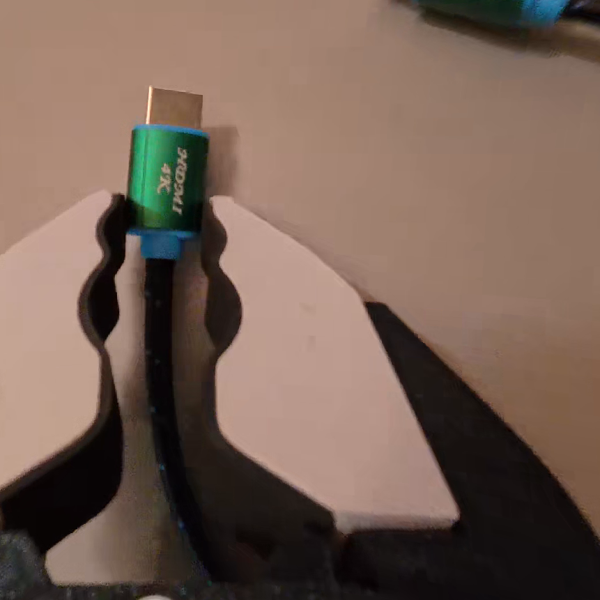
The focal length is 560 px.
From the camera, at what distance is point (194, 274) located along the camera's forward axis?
0.152 meters

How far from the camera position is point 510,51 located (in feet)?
0.515

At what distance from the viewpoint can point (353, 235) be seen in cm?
15.3

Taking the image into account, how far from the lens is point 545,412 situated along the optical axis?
0.152 m

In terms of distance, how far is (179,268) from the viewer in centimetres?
15.1

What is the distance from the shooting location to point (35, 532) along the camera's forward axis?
6.5 centimetres

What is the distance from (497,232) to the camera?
154 mm

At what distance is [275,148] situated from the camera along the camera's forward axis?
0.154 meters

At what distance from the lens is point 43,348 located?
0.077 metres
